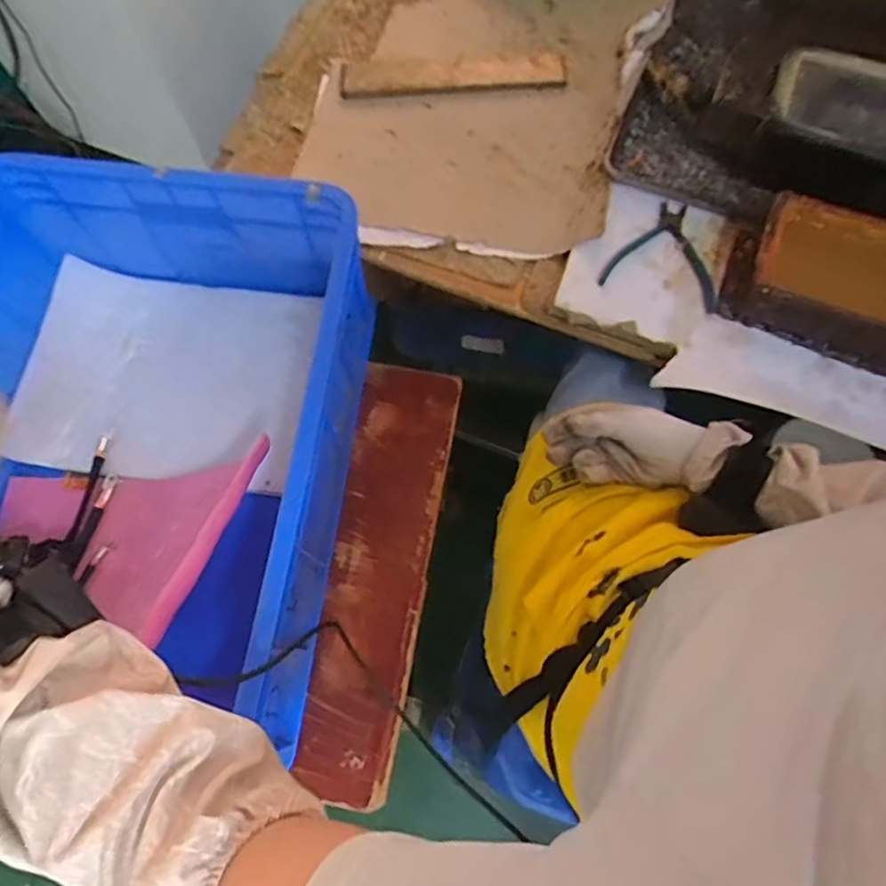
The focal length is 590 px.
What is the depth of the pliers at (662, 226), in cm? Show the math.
Opposite edges: (597, 280), (712, 280)
True size across the view ≈ 13.5 cm
Size in pixels = 712 - 597 = 115 px
Distance from the camera = focal length · true size / size in pixels = 590 · 13.5 / 115 = 69.3 cm
